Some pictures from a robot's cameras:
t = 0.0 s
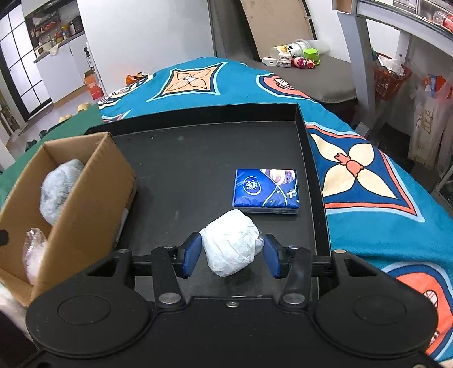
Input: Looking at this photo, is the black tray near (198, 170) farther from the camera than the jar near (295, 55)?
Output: No.
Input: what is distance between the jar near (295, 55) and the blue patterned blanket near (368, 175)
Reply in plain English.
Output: 22.0 inches or so.
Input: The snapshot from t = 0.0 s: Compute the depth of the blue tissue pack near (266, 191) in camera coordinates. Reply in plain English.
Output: 8.7 inches, roughly.
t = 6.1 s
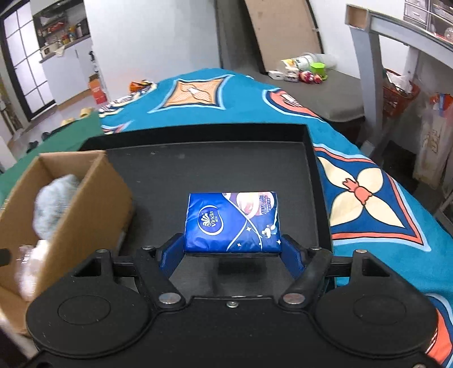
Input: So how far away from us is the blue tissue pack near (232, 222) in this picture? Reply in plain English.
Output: Around 5.2 inches.
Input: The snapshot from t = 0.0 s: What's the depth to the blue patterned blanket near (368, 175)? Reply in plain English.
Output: I'd say 9.5 inches.
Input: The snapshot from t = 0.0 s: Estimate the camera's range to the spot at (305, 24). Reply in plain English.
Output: It's 25.8 inches away.
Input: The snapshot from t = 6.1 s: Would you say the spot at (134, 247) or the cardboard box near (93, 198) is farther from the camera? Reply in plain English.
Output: That would be the spot at (134, 247).
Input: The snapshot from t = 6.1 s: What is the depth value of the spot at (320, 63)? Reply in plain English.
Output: Approximately 23.1 inches.
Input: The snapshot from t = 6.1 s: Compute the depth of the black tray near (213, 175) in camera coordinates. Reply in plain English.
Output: Close to 11.0 inches.
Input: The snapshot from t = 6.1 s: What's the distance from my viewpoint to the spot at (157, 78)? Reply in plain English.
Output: 53.7 inches from the camera.
